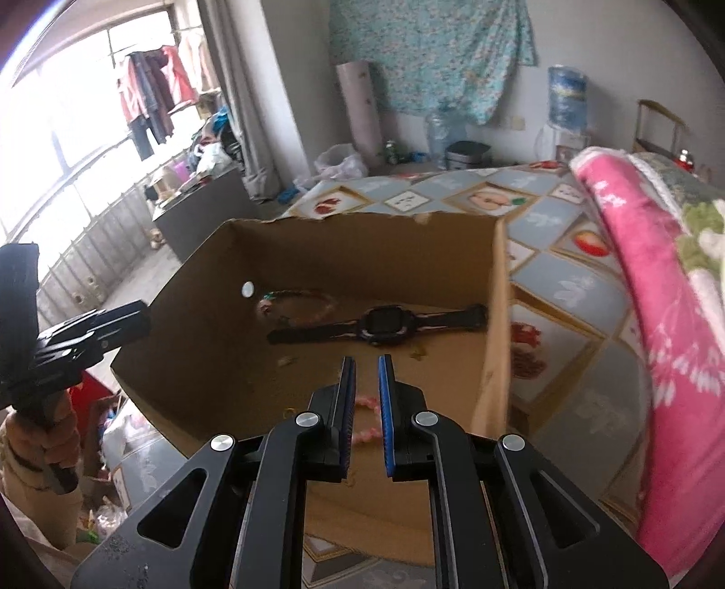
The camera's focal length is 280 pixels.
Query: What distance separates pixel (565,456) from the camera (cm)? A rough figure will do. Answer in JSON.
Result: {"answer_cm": 15}
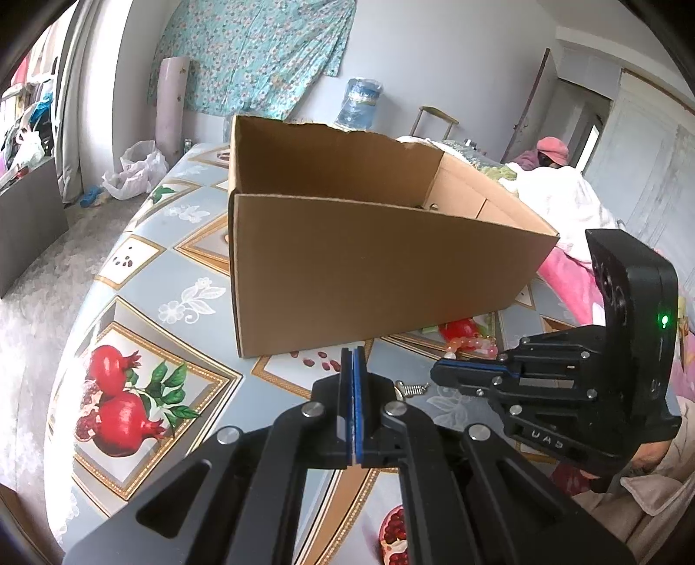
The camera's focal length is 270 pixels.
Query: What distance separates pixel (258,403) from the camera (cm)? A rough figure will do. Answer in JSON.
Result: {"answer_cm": 15}
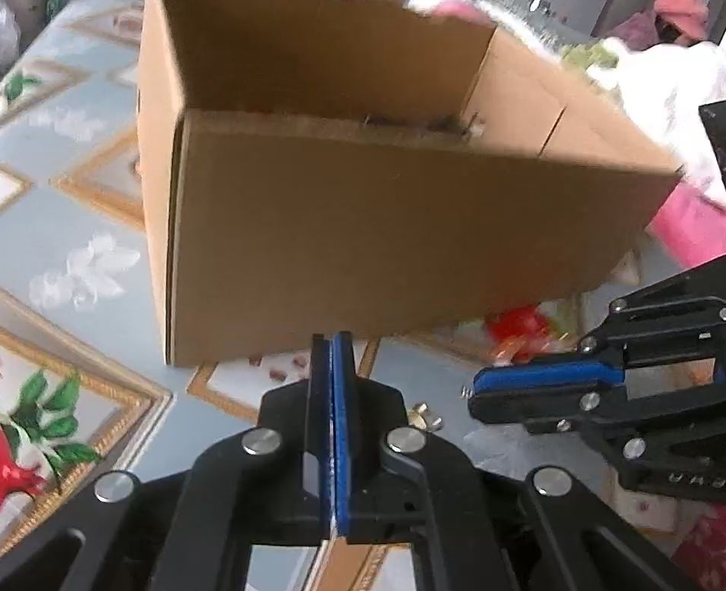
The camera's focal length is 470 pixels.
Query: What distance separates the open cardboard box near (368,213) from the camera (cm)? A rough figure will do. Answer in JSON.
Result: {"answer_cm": 15}
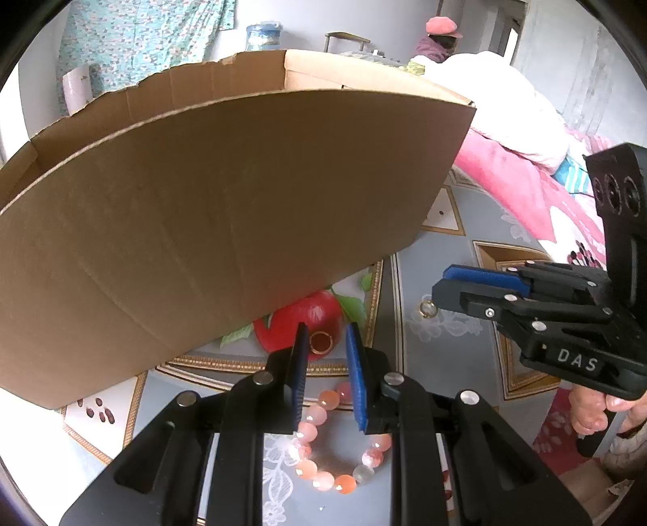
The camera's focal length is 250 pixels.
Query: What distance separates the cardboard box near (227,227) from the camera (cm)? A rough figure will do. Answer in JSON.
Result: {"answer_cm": 7}
